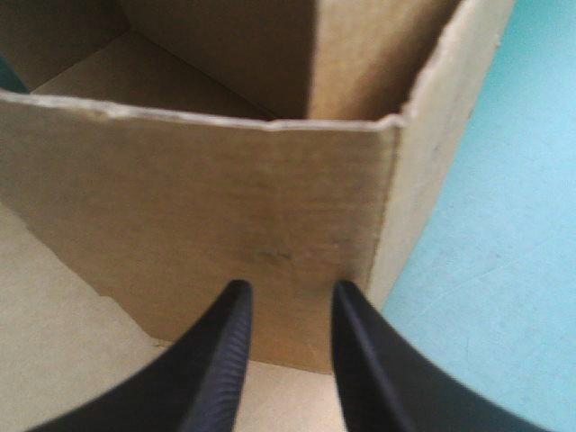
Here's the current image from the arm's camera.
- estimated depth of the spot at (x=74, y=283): 23.9 cm
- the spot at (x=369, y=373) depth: 7.9 cm
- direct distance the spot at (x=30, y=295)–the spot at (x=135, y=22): 21.0 cm
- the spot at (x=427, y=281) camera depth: 24.0 cm
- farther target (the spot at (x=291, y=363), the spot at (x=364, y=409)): the spot at (x=291, y=363)
